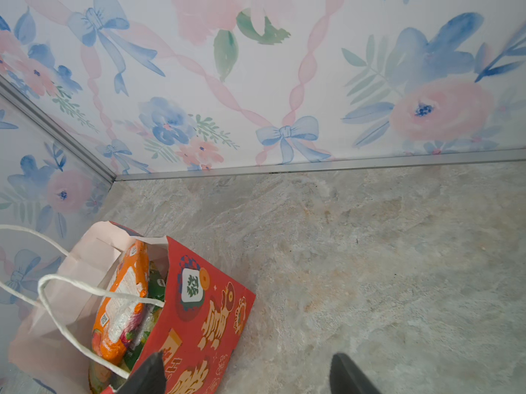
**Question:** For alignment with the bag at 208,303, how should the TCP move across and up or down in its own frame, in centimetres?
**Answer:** left: 4.6 centimeters, then down: 13.5 centimeters

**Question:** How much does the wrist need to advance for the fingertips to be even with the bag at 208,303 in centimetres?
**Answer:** approx. 17.5 centimeters

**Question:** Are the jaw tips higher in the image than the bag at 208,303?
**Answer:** no

